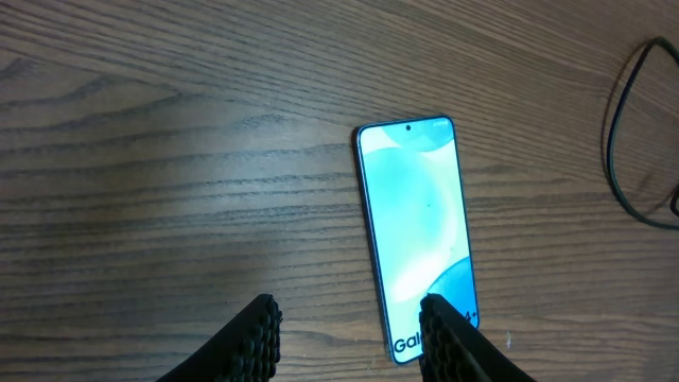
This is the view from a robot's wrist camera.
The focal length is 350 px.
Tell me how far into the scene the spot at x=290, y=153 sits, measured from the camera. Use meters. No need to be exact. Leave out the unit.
0.20
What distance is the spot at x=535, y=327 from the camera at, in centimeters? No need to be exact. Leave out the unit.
29
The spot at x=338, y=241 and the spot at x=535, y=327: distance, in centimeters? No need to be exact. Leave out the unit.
20
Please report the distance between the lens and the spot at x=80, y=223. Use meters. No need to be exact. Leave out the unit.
0.16
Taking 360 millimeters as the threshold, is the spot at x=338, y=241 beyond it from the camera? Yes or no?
no
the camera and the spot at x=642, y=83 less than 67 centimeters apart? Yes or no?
yes
